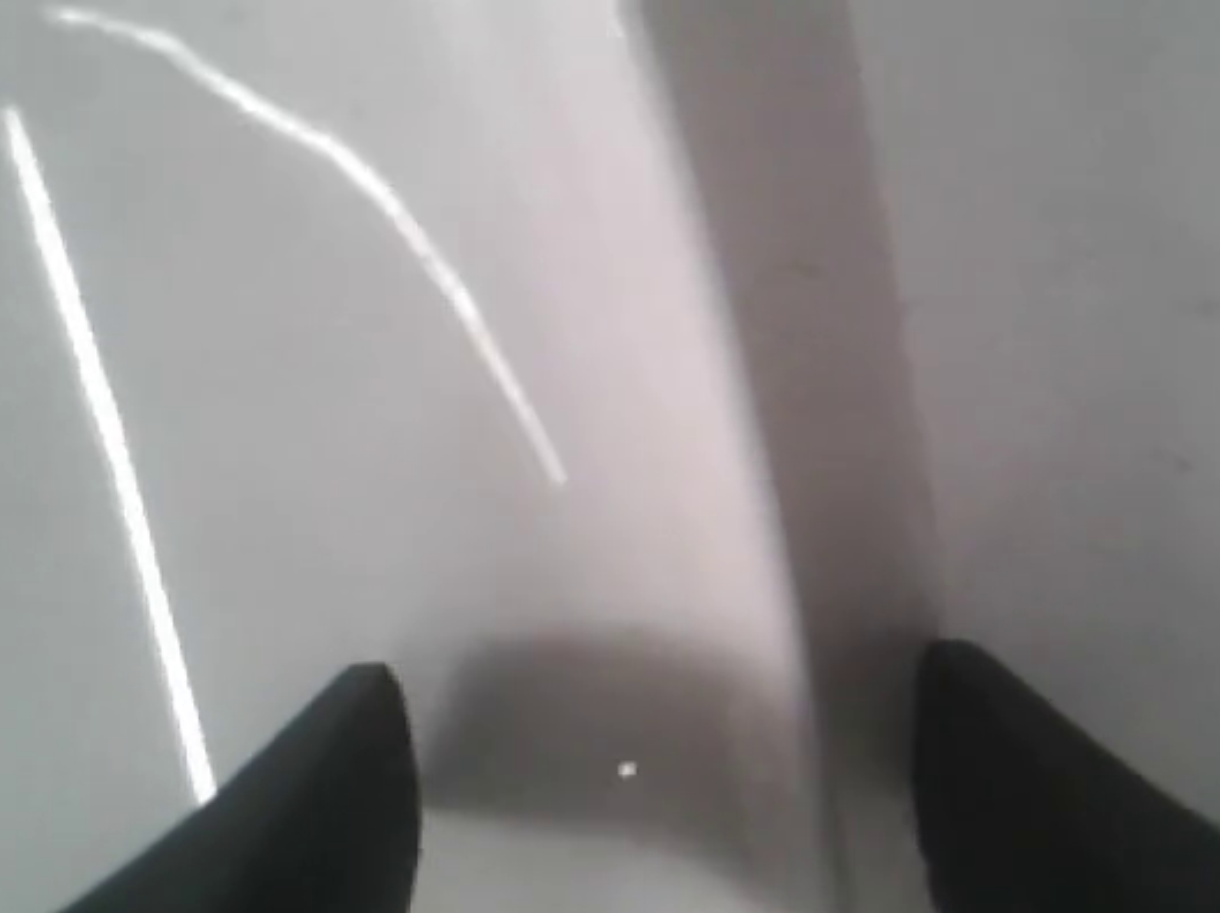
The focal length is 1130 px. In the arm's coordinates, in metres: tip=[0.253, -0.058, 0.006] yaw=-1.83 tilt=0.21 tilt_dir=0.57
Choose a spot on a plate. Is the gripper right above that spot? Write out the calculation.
Plate: pixel (252, 349)
Spot straight below the gripper: (635, 803)
Gap right in the picture ≈ -0.041 m
Gap up in the picture ≈ 0.046 m
Picture right, in the arm's axes = (cos(yaw), sin(yaw)) = (cos(-1.83), sin(-1.83)) = (-0.256, -0.967)
Picture up, in the arm's axes = (-sin(yaw), cos(yaw)) = (0.967, -0.256)
Move = gap right · picture right + gap up · picture up = -0.041 · (-0.256, -0.967) + 0.046 · (0.967, -0.256) = (0.055, 0.028) m
Goal = tip + move = (0.253, -0.058) + (0.055, 0.028) = (0.308, -0.030) m
Length of the move = √(0.055² + 0.028²) = 0.062 m
Lined up (within 0.02 m)? 0.062 ≥ 0.02, so no
